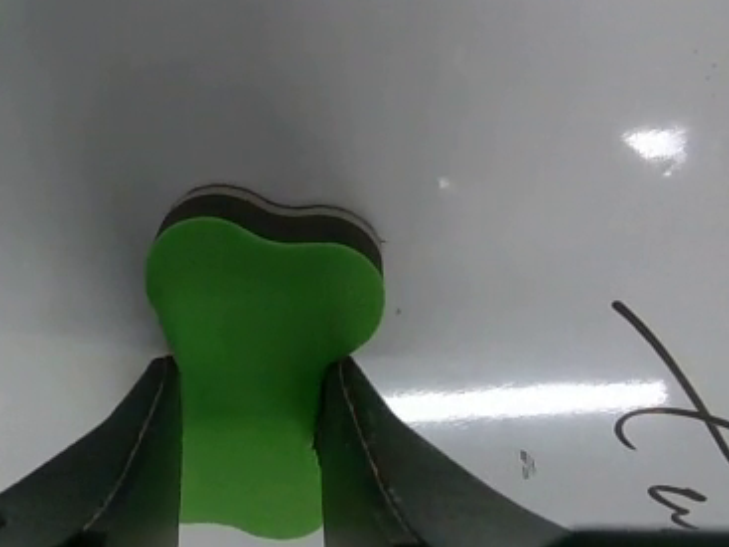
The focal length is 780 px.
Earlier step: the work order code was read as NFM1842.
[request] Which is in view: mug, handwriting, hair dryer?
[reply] handwriting
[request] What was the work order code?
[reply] The work order code was NFM1842.
[request] the depth at the whiteboard at (x=20, y=38) in mm? Reply in plain English.
[reply] From where the picture was taken, the whiteboard at (x=20, y=38) is about 124 mm away.
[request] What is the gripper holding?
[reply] a green eraser
[request] From the camera, how far is the green eraser at (x=263, y=297) in mm? Reply in plain English.
[reply] The green eraser at (x=263, y=297) has a depth from the camera of 133 mm.
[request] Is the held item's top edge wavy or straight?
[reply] wavy
